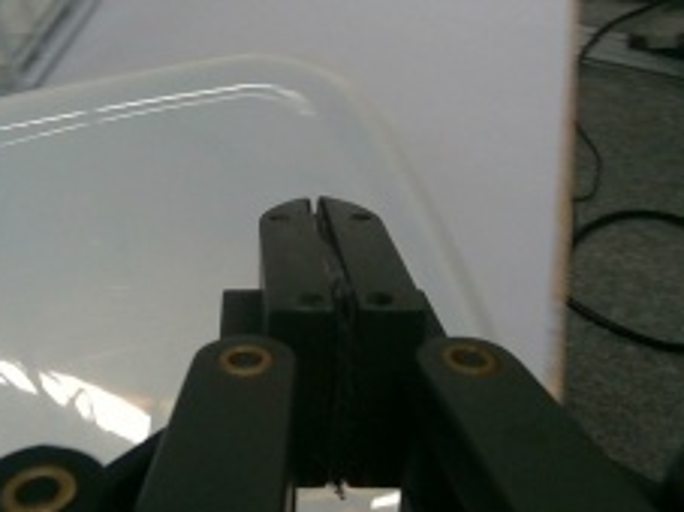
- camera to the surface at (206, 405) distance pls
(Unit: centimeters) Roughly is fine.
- It's roughly 7 cm from the lens.
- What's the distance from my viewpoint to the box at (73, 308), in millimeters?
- Estimated at 185 mm.
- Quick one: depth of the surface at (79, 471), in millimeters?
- 58 mm or so.
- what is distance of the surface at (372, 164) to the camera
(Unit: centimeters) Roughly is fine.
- About 22 cm from the camera.
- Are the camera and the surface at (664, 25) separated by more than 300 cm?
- No.
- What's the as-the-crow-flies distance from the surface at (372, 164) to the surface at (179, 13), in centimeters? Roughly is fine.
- About 10 cm, straight-line.
